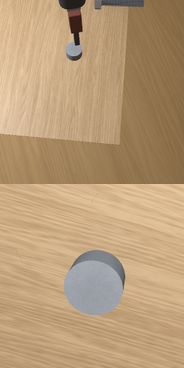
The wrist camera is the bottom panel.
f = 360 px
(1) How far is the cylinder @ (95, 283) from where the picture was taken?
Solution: 21.6 cm.
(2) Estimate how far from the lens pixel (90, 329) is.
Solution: 25.2 cm.
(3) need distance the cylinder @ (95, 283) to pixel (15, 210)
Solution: 6.7 cm.
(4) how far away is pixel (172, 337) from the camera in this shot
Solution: 24.6 cm.
